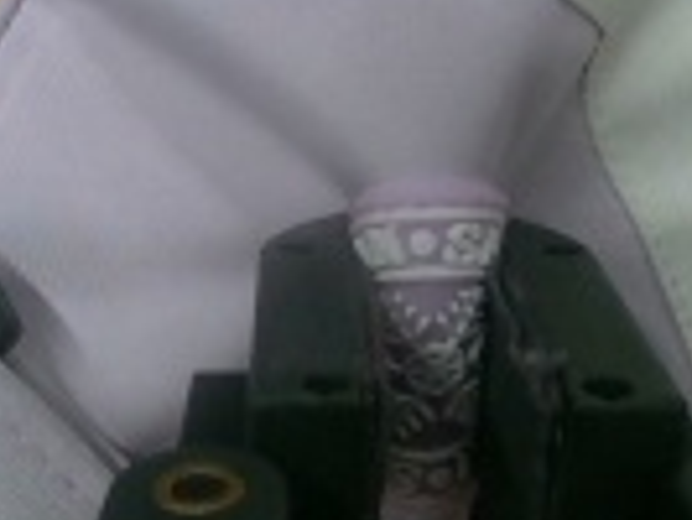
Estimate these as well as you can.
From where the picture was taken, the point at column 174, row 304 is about 10.0 centimeters away.
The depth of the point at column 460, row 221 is 9.1 centimeters.
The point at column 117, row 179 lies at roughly 9.9 centimeters from the camera.
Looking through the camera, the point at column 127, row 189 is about 9.9 centimeters away.
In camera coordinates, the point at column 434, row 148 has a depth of 9.0 centimeters.
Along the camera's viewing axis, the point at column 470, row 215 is 9.2 centimeters out.
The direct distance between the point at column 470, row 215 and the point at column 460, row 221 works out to 0.1 centimeters.
